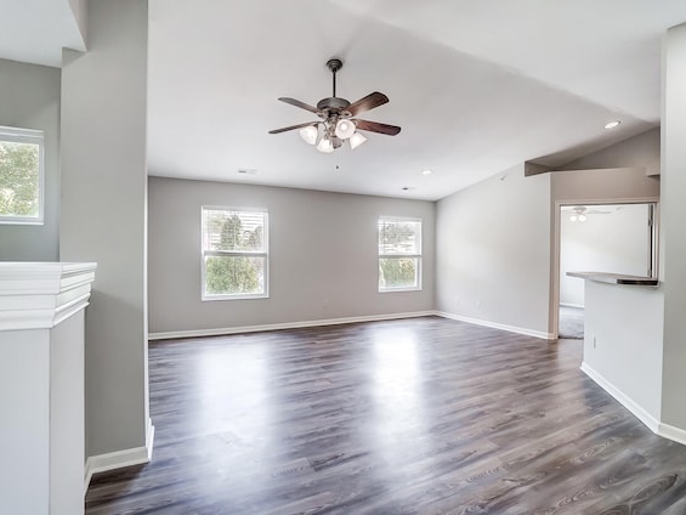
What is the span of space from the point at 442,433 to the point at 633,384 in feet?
5.85

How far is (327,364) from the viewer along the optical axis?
12.8ft

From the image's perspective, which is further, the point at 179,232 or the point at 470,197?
the point at 470,197

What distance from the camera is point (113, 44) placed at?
1.97 metres

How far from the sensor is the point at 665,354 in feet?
8.15

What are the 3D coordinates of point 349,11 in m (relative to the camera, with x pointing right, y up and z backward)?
(0.04, 1.78, -2.44)

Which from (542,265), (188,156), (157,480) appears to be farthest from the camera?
(542,265)

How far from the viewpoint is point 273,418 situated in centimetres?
261

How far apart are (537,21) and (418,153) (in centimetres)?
230

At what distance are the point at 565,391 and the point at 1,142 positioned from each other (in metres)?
5.16

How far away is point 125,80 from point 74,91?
0.28 meters

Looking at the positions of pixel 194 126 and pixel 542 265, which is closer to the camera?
pixel 194 126

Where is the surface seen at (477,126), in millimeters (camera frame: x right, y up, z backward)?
(1675, 1631, -4244)

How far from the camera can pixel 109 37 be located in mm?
1967

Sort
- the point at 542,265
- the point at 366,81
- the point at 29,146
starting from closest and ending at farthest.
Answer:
the point at 29,146
the point at 366,81
the point at 542,265

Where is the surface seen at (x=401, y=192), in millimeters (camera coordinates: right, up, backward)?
(1141, 1286, -6673)

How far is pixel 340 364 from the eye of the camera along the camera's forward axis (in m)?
3.92

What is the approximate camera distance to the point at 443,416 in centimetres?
270

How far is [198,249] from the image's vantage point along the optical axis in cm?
524

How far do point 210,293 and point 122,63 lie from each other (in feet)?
12.8

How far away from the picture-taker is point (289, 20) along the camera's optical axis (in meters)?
2.45

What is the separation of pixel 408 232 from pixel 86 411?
20.3 ft
